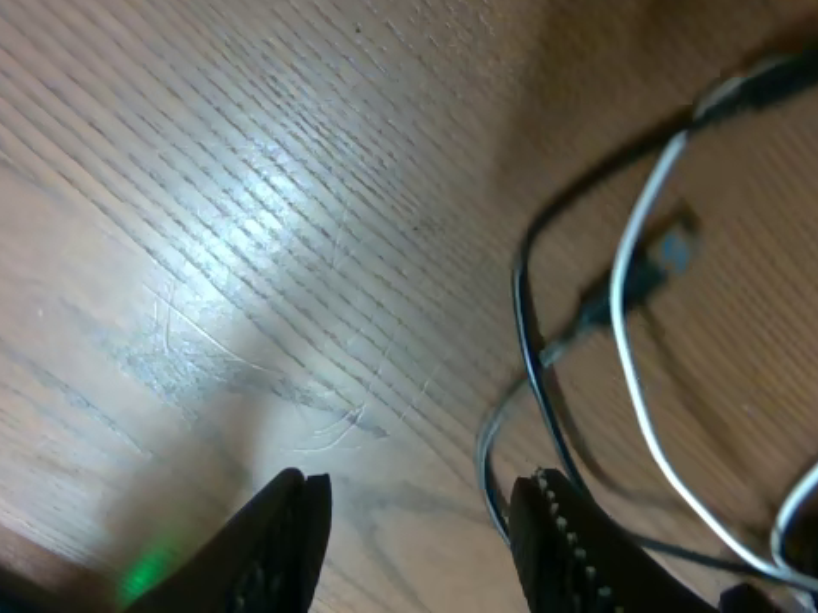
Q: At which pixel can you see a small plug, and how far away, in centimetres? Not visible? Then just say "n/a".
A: (667, 253), 18cm
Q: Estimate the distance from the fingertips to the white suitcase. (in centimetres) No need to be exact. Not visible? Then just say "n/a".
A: n/a
